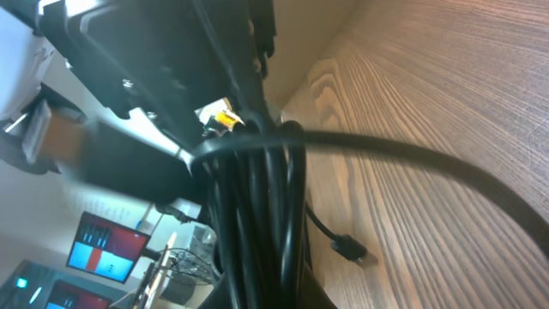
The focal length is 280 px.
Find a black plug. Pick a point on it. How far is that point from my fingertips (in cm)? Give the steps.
Where the fingertips would meet: pixel (271, 256), depth ≈ 9.5 cm
Black plug: pixel (347, 247), depth ≈ 31.9 cm
Forward = object depth − fingertip depth = 31.9 − 9.5 = 22.4 cm
Right of the fingertips ≈ 8.8 cm
Down from the fingertips ≈ 7.3 cm
Straight-line distance = √(forward² + right² + down²) = √(22.4² + 8.8² + 7.3²) = 25.1 cm
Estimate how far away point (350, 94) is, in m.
0.53
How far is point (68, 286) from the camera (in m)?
2.02
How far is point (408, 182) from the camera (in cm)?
30.3
